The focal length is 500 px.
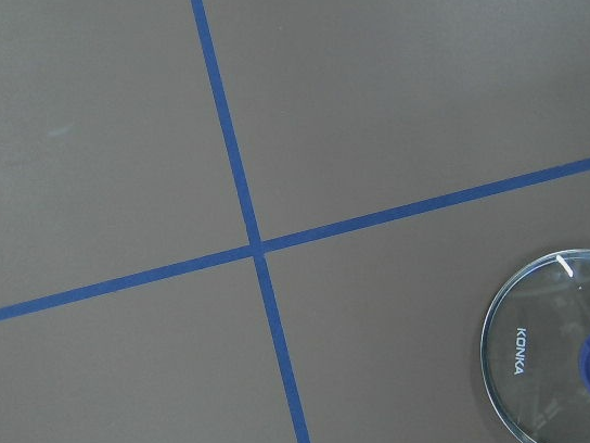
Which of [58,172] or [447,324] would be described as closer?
[447,324]

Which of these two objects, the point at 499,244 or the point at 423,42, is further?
the point at 423,42

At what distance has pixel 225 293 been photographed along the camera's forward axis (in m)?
0.42

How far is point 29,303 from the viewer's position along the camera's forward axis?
43.0 centimetres

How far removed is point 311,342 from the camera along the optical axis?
41.7cm

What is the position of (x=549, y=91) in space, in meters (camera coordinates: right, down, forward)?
(0.224, -0.114, 0.440)

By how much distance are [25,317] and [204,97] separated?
24.2 cm

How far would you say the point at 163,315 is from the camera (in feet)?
1.39

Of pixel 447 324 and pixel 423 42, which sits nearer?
pixel 447 324

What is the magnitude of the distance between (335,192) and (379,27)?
0.510ft

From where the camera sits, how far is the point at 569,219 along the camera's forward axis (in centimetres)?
42.3

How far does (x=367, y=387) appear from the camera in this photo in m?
0.41

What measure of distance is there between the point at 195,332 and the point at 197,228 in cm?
8.8

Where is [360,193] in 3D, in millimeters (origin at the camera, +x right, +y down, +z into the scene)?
(57, -24, 433)

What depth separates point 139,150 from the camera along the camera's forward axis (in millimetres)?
446

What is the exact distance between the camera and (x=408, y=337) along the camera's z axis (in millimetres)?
415

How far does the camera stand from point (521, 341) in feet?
1.34

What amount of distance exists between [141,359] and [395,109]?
0.30 meters

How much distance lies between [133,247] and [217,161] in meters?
0.10

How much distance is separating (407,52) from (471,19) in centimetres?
6.6

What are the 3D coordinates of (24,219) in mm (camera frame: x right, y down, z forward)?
(-234, -1, 440)
